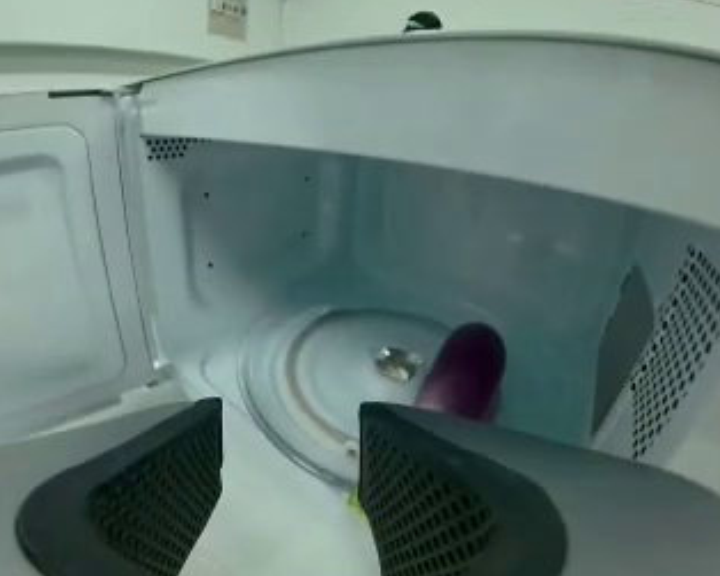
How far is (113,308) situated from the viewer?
22.1 cm

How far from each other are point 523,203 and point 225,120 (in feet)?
0.919

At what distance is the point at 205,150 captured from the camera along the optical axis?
227 mm

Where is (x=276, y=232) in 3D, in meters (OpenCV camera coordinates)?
(-0.087, -0.057, 0.352)

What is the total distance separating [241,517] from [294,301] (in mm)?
211

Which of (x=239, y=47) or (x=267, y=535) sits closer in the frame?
(x=267, y=535)

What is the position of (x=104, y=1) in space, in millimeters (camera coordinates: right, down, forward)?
(-1428, -1644, 1233)

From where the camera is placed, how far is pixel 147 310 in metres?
0.242

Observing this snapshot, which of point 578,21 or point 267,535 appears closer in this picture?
point 267,535

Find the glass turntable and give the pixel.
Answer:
(322, 359)

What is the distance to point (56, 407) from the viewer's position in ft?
0.686

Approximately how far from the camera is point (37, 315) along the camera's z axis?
0.181 meters

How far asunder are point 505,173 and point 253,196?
0.880 feet

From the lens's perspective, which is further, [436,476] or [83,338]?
[83,338]

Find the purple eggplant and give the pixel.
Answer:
(462, 372)

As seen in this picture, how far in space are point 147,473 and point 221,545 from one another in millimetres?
176

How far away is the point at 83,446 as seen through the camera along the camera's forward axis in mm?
57

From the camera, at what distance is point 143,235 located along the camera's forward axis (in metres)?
0.215

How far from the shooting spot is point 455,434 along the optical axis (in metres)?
0.083
